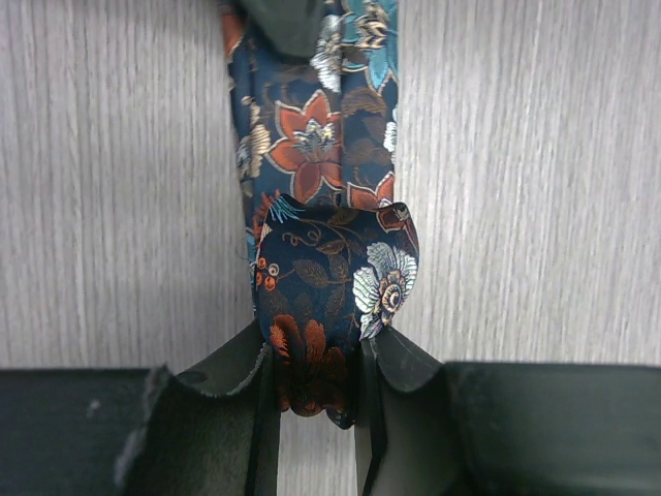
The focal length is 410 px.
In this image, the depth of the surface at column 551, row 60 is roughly 0.155 m.
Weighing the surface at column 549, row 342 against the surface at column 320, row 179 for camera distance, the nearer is the surface at column 320, row 179.
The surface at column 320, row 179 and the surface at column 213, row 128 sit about 0.043 m from each other.
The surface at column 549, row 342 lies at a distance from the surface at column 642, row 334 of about 0.043 m.
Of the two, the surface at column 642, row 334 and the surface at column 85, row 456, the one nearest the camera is the surface at column 85, row 456.
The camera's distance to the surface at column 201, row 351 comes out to 0.155 m.
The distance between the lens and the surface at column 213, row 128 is 0.146 m.
